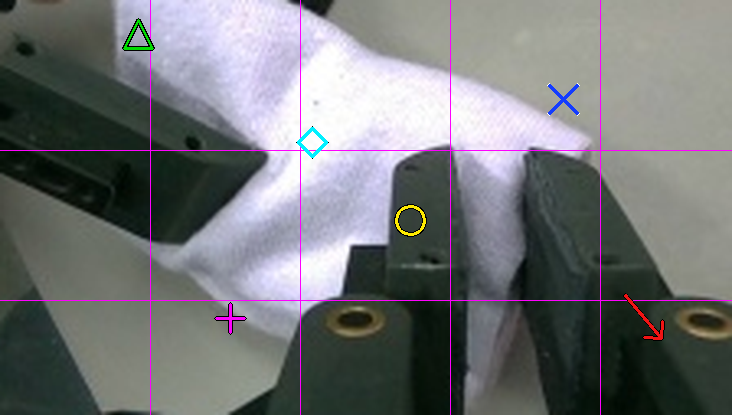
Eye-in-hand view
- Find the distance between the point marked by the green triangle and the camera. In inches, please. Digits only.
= 4.2
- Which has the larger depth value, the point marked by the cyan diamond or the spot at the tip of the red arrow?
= point marked by the cyan diamond
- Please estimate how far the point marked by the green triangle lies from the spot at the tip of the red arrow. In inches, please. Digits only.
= 3.3
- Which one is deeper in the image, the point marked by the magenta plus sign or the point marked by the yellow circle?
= point marked by the magenta plus sign
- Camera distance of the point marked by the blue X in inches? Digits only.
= 5.7
